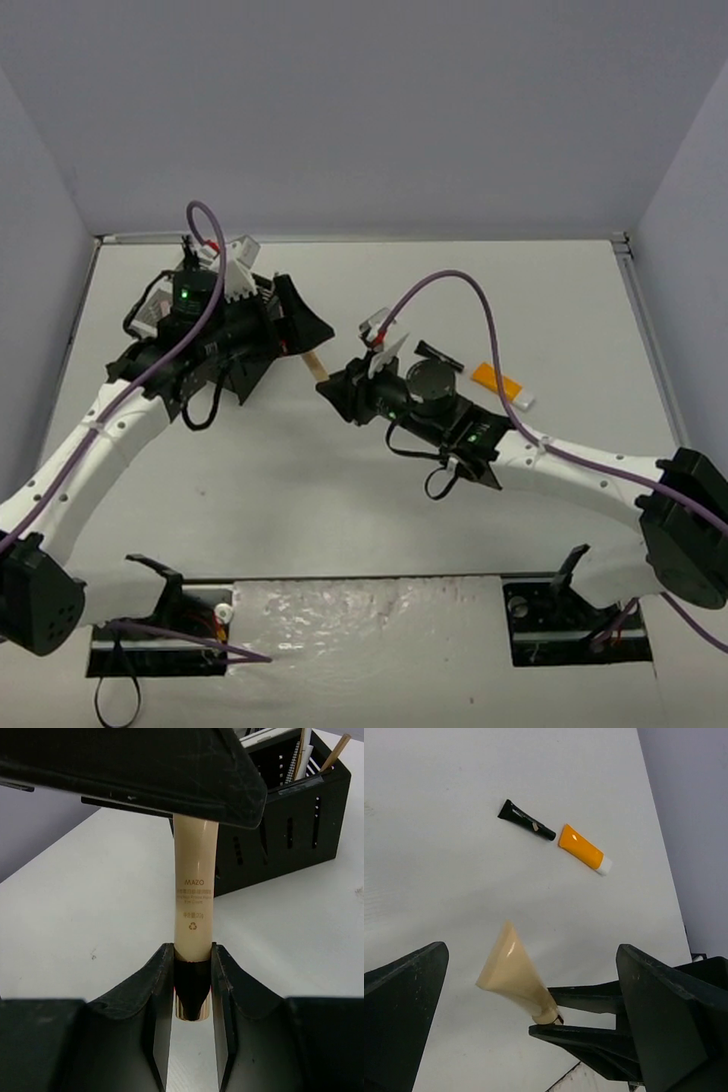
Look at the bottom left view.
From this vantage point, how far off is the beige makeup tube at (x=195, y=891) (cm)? Roughly 13.2 centimeters.
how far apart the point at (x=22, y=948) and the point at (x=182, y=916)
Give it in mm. ~417 millimeters
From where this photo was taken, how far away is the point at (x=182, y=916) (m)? Maybe 0.133 meters.
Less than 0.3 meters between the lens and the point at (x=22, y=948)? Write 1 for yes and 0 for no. 0
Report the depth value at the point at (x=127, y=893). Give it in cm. That's 46.3 centimeters.
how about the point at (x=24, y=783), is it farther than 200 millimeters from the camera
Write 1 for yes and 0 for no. 0
